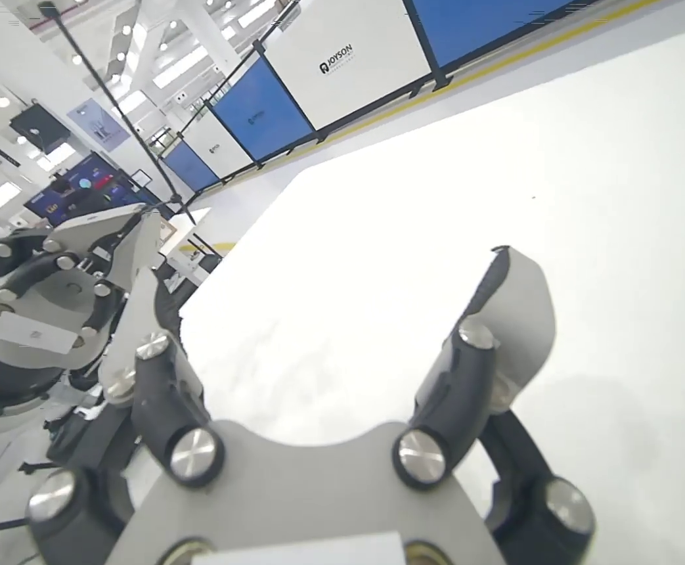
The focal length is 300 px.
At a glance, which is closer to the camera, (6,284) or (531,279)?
(531,279)

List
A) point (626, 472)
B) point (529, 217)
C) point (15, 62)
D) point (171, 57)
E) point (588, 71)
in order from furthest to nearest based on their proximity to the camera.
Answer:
point (171, 57) > point (15, 62) > point (588, 71) > point (529, 217) > point (626, 472)

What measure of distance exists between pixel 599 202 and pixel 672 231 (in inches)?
1.94

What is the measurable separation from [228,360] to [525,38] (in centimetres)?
218.2

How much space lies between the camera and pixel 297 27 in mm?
1938

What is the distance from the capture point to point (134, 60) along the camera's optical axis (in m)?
4.14

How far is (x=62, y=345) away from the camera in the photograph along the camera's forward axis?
184 mm

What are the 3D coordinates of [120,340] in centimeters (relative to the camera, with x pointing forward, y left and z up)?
(8.7, 6.6, -1.7)

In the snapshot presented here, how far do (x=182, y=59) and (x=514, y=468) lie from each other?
6329 millimetres

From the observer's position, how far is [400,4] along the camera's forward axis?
1.60m

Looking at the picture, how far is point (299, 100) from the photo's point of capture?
2472mm

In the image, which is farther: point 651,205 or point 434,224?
point 434,224

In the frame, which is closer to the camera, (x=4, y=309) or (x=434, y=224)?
(x=4, y=309)

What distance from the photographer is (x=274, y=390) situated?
317 millimetres

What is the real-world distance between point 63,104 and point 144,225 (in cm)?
394.4

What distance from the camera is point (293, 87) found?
2372 millimetres

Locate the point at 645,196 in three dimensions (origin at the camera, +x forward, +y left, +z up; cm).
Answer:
(21.1, -21.8, 6.4)

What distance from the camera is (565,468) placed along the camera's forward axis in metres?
0.16

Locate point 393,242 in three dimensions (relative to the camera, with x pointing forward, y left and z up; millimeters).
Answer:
(344, -59, 50)

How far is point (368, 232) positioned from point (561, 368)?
0.818 ft

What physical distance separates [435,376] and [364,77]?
254.6 centimetres

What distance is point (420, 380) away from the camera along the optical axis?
234 mm

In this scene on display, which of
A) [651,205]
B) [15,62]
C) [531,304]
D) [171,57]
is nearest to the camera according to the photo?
[531,304]
